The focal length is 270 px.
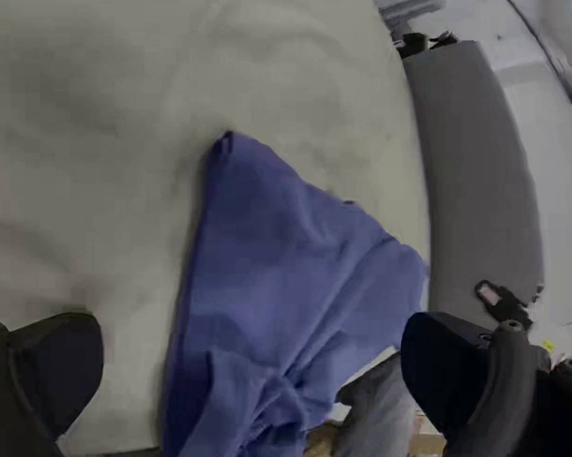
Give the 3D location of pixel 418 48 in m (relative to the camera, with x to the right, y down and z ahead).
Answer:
(2.680, -3.265, 3.929)

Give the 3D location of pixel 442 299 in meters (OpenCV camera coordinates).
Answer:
(0.609, 0.294, 0.929)

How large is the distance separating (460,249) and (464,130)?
539 mm

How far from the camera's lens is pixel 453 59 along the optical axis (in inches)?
42.71

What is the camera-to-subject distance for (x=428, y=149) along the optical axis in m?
1.101

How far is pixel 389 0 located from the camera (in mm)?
4524

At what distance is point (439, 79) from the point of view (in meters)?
1.122

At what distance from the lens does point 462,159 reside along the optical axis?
3.256 feet

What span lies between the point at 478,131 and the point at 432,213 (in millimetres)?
445

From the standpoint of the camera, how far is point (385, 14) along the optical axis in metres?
4.730

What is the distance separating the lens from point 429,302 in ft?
3.131

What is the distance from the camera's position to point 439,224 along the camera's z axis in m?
1.004

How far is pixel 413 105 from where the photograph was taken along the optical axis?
1192mm

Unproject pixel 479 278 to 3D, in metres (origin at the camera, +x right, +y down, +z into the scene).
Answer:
(0.744, 0.217, 0.863)

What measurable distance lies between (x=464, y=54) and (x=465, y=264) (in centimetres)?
110.9
